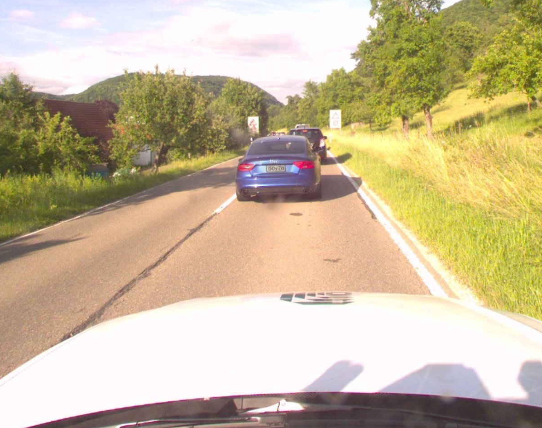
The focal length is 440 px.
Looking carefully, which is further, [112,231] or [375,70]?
[375,70]

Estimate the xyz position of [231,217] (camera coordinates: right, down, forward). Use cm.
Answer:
(-66, 3, 800)

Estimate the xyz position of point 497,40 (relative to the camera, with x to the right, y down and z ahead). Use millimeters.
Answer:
(10783, -7995, 18938)

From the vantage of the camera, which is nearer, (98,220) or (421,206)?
(421,206)

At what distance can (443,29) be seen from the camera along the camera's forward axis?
63.0 feet

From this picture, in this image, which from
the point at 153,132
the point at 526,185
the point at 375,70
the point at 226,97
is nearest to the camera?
the point at 526,185

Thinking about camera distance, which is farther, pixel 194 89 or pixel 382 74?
pixel 194 89

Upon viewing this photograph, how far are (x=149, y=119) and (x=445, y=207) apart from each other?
22090mm

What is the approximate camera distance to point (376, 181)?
1127 cm

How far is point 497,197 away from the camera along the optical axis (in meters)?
6.48

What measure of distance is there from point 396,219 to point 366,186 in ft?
13.3

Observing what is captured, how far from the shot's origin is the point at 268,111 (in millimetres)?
57677

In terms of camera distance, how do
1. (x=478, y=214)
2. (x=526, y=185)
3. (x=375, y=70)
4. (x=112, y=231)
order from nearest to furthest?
(x=478, y=214) < (x=526, y=185) < (x=112, y=231) < (x=375, y=70)

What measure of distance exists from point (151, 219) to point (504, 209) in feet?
19.5

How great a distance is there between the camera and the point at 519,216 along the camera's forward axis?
575 centimetres

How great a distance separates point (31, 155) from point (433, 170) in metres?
21.5

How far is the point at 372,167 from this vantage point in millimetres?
13699

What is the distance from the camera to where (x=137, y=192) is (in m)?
12.9

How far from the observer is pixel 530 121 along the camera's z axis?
56.9 ft

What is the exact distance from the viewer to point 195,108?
26399 millimetres

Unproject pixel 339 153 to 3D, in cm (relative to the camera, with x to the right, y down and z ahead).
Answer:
(387, -330, 2410)

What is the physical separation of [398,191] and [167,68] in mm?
20999

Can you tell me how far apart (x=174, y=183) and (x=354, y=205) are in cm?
787
